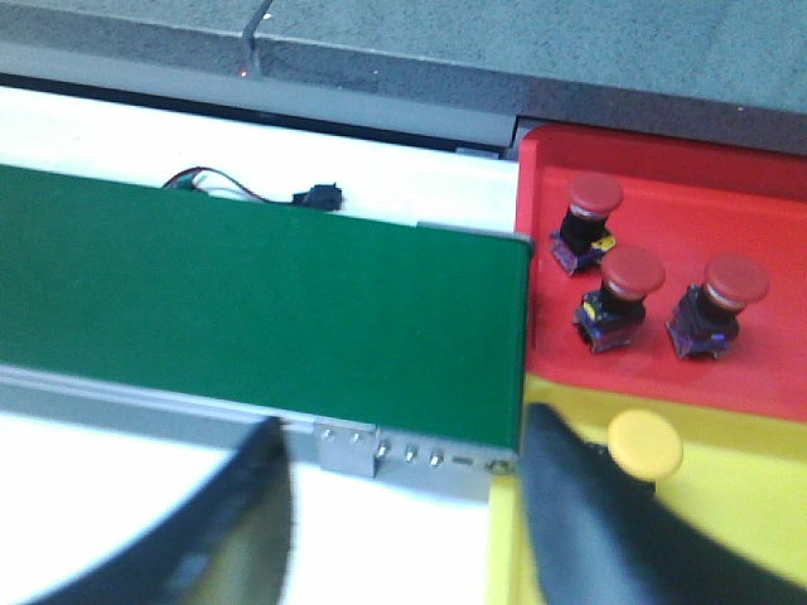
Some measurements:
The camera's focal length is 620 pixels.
Q1. If the yellow tray seen at <738, 485> were pushed sideways toward the image's nearest edge, would it go left or right?
A1. Right.

Q2. Reading the image from its top edge downward, does the yellow button seen at <643, 441> come after the red button seen at <634, 274>?
A2. Yes.

